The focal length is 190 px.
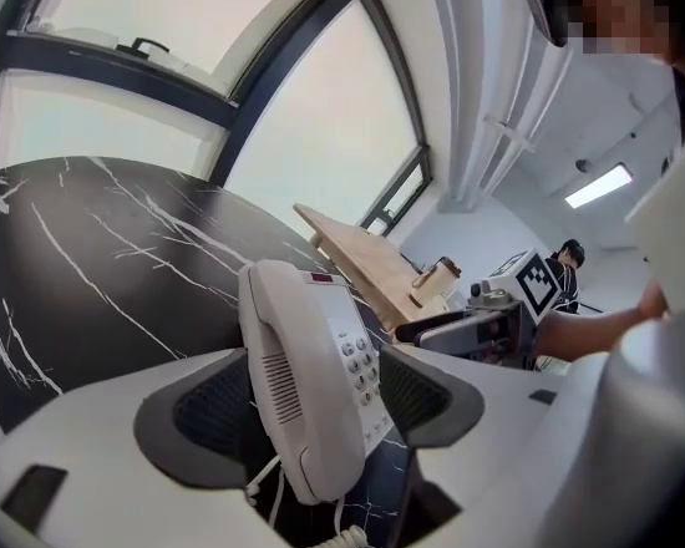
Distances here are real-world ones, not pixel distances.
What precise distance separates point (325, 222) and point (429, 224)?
3.078m

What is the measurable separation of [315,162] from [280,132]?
1.033ft

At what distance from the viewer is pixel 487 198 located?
9.162 feet

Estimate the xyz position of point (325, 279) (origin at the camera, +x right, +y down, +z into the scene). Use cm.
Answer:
(-2.2, 0.8, 24.9)

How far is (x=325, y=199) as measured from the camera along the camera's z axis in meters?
1.339

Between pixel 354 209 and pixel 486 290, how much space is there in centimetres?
164.6

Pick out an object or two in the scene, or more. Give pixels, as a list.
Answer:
- coiled cord (334,547)

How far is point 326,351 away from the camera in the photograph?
5.31 inches

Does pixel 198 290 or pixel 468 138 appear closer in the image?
pixel 198 290

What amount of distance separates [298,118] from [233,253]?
850mm

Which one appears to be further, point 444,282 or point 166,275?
point 444,282

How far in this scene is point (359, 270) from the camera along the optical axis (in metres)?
0.541

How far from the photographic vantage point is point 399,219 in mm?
2584

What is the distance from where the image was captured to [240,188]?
801 mm

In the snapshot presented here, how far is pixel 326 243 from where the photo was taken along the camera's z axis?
58.1 centimetres

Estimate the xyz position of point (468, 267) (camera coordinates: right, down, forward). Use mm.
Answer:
(2221, -84, 3039)

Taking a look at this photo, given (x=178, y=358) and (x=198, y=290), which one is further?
(x=198, y=290)

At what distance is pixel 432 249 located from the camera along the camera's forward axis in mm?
3237
